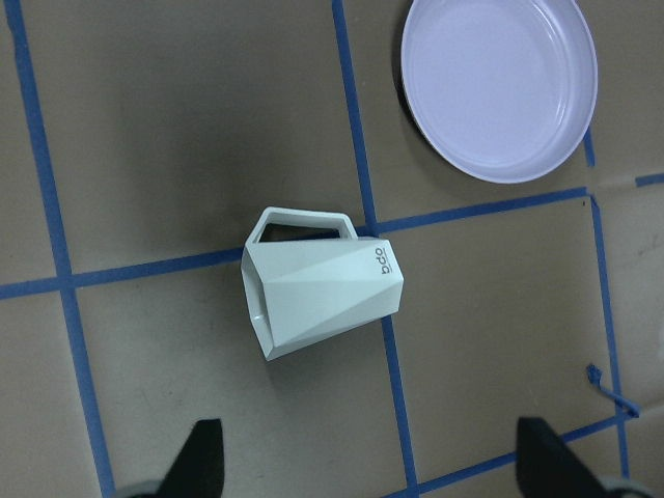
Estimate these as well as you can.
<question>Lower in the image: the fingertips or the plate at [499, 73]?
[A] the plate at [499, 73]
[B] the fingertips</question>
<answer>B</answer>
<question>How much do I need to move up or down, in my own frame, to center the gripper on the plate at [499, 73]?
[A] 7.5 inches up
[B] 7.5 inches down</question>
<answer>A</answer>
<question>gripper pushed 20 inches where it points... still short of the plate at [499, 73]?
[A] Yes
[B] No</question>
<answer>B</answer>
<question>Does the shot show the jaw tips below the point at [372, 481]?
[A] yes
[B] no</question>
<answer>B</answer>
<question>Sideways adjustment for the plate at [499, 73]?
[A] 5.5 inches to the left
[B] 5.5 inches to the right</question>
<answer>B</answer>
